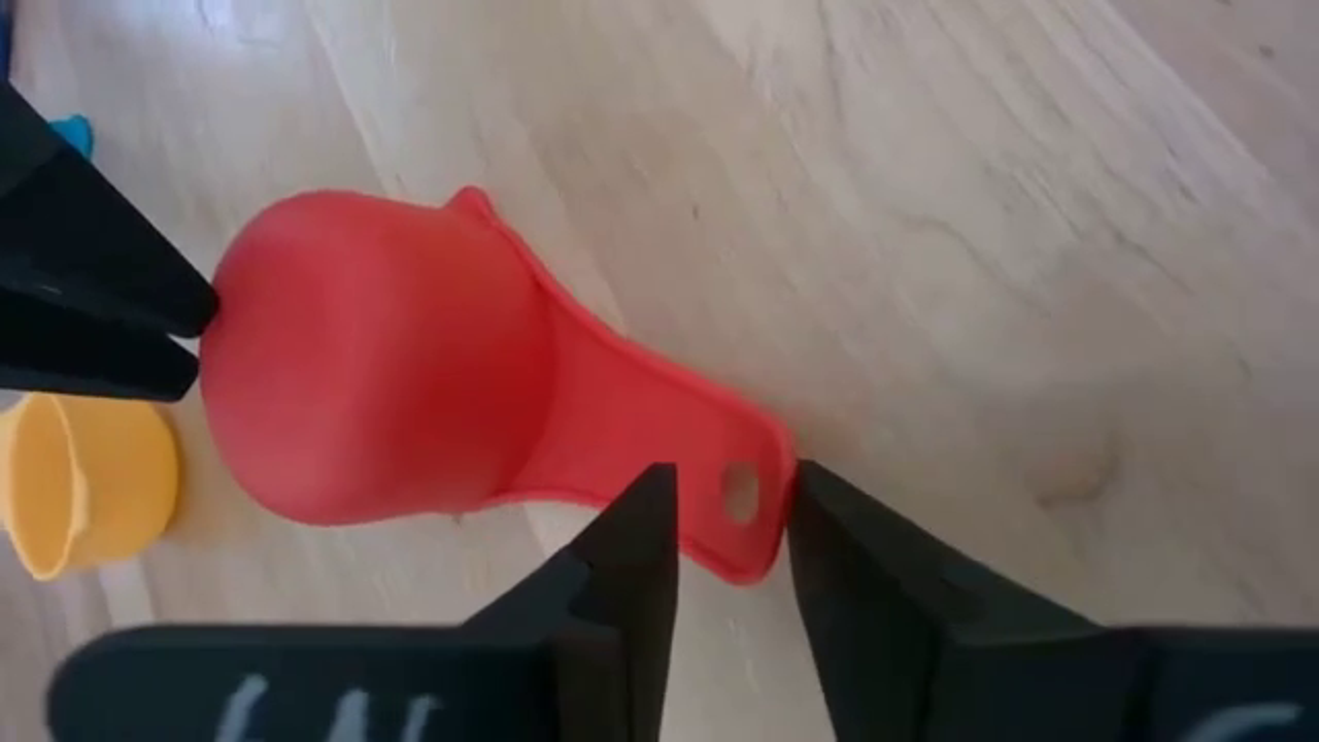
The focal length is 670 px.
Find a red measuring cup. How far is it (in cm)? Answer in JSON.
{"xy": [423, 388], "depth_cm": 12.3}
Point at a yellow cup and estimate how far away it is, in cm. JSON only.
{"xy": [89, 454], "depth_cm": 21.2}
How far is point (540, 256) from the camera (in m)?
0.159
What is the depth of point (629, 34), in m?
0.146
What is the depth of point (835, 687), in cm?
8.2
